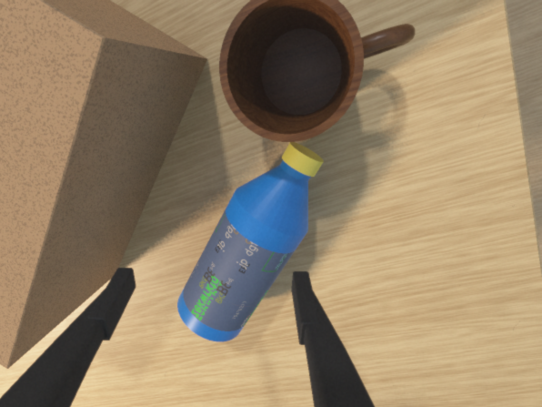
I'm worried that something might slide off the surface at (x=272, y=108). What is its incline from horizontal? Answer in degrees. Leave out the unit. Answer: 83
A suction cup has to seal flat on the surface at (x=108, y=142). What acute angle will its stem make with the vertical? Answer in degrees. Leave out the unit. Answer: 90
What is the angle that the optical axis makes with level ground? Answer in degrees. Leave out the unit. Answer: 69
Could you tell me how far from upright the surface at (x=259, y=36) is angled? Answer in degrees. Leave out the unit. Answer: 4
